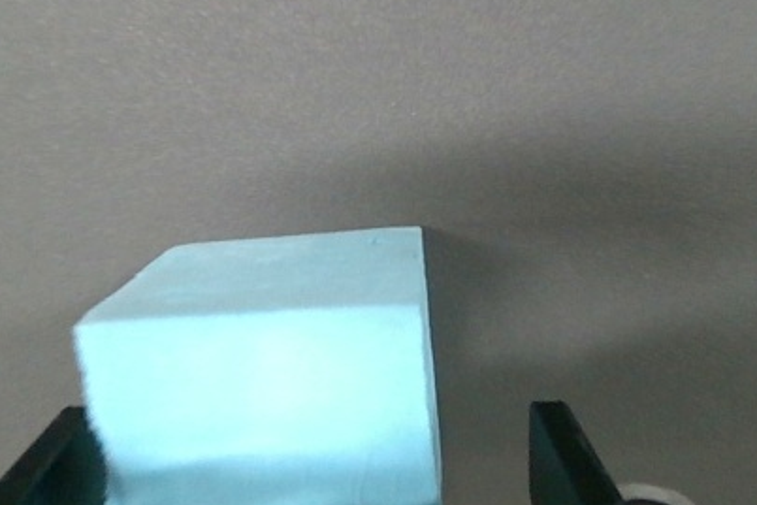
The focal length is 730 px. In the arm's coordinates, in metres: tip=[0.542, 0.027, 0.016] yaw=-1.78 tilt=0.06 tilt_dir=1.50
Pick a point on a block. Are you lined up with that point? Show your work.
Block: pixel (266, 411)
Where the gripper would land: (319, 451)
Offset right in the image ≈ -0.003 m
Offset up in the image ≈ 0.026 m
Image right, in the arm's axes = (cos(yaw), sin(yaw)) = (cos(-1.78), sin(-1.78)) = (-0.208, -0.978)
Image up, in the arm's axes = (-sin(yaw), cos(yaw)) = (0.978, -0.208)
Move = offset right × image right + offset up × image up = -0.003 × (-0.208, -0.978) + 0.026 × (0.978, -0.208) = (0.026, -0.002) m
Target = tip + move = (0.542, 0.027) + (0.026, -0.002) = (0.568, 0.025) m
Distance to move = √(0.026² + (-0.002)²) = 0.026 m
Lined up (within 0.02 m)? 0.026 ≥ 0.02, so no
